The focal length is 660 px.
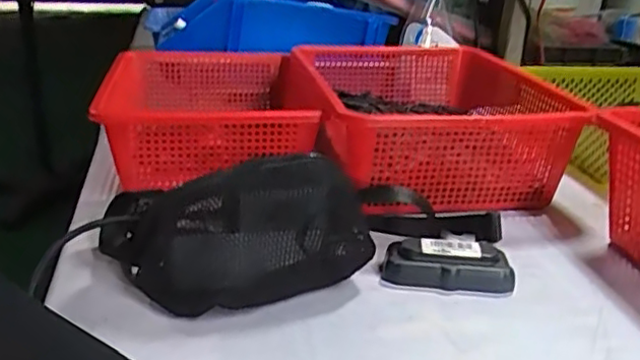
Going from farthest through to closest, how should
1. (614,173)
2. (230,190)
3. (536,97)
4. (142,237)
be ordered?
1. (536,97)
2. (614,173)
3. (142,237)
4. (230,190)

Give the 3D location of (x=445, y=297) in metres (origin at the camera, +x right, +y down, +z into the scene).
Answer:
(0.104, 0.097, 0.547)

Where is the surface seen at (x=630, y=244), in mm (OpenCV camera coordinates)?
(298, 62, 634)

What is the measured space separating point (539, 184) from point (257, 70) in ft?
1.328

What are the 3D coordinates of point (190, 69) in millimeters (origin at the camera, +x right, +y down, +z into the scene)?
(-177, -151, 902)

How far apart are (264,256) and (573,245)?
330 millimetres

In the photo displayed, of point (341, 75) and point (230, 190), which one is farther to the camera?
point (341, 75)

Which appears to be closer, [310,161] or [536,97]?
[310,161]

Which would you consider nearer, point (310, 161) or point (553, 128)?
point (310, 161)

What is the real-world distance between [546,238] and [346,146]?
0.224 meters

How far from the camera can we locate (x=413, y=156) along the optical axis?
0.666m

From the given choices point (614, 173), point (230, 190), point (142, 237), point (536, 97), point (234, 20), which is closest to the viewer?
point (230, 190)

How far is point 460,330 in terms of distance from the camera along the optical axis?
0.505 meters

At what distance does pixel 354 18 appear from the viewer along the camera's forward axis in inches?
39.81

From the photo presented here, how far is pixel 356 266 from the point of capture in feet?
1.778

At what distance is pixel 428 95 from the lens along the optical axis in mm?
1012

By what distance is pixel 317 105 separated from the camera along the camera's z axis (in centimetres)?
67.1

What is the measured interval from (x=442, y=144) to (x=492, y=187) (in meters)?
0.092

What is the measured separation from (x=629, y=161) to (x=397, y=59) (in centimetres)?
38.3

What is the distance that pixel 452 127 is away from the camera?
0.656 metres

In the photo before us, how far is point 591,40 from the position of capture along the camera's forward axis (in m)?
1.281

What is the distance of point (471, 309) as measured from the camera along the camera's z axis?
21.07 inches

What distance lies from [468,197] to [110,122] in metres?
0.375
